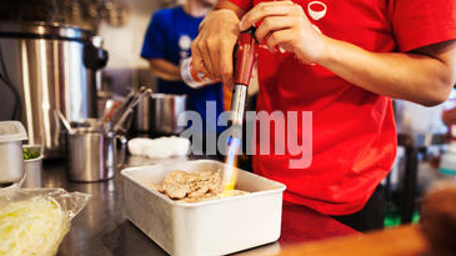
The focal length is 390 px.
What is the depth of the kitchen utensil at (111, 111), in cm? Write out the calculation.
Edge pixels: (117, 99), (104, 121)
True span ≈ 11.2 cm
Apparent span = √((117 − 104)² + (121 − 99)²) = 26 px
Depth = focal length × true span / apparent span = 390 × 11.2 / 26 = 168.0 cm
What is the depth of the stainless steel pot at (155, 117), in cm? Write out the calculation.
Edge pixels: (131, 123), (187, 123)
True span ≈ 27.4 cm
Apparent span = 187 − 131 = 56 px
Depth = focal length × true span / apparent span = 390 × 27.4 / 56 = 190.8 cm
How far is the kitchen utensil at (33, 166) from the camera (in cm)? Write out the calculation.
Edge pixels: (32, 144), (32, 187)
True span ≈ 11.9 cm
Apparent span = 187 − 144 = 43 px
Depth = focal length × true span / apparent span = 390 × 11.9 / 43 = 107.9 cm
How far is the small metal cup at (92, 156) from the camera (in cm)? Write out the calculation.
Edge pixels: (67, 156), (125, 156)
True span ≈ 19.0 cm
Apparent span = 125 − 67 = 58 px
Depth = focal length × true span / apparent span = 390 × 19.0 / 58 = 127.8 cm
